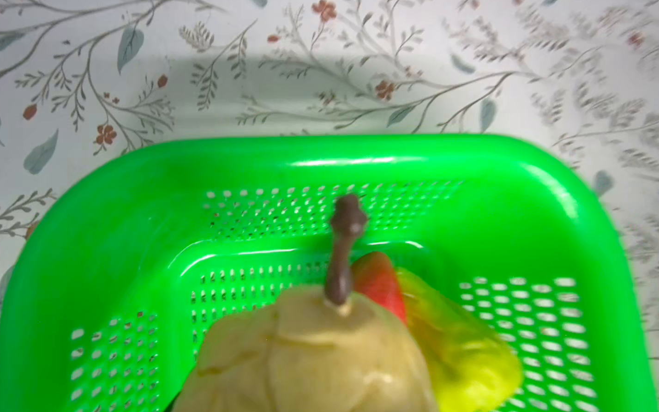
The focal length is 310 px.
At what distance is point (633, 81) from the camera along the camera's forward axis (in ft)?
1.095

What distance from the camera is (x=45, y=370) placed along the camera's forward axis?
0.095 m

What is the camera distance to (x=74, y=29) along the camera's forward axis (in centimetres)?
20.1

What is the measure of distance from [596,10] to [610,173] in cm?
14.5

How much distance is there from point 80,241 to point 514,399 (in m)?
0.248

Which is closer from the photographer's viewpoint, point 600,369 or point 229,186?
point 229,186

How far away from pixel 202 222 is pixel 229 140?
5.9cm

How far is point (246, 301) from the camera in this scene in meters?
0.202

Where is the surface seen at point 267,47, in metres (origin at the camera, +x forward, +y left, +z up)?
(0.239, 0.048, 0.111)

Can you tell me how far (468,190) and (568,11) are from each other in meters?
0.256

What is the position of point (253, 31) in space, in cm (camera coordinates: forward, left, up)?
(23.8, 5.9, 12.3)

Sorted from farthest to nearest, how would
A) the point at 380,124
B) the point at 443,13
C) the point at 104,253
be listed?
the point at 443,13 → the point at 380,124 → the point at 104,253

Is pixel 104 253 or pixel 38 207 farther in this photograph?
pixel 38 207

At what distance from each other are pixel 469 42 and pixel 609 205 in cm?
17.9

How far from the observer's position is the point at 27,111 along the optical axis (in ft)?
0.604

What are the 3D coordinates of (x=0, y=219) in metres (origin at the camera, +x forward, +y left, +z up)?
(0.169, 0.208, -0.008)

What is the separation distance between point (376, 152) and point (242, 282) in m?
0.122

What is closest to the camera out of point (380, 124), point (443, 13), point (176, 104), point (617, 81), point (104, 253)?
point (104, 253)

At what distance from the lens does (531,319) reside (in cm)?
19.3

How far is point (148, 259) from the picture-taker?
0.158 meters

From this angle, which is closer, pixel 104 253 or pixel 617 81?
pixel 104 253

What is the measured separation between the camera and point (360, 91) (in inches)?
10.02

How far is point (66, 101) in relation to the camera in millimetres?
192
